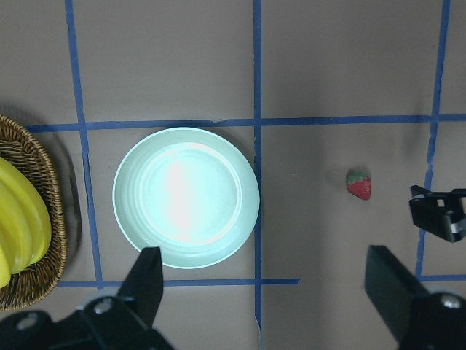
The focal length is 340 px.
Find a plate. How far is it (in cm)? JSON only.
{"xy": [185, 195], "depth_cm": 47.7}
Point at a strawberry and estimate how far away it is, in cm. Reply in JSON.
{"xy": [358, 182], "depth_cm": 45.1}
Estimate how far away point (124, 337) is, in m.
0.082
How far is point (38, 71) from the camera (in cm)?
44.8
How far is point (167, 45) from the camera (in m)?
0.441
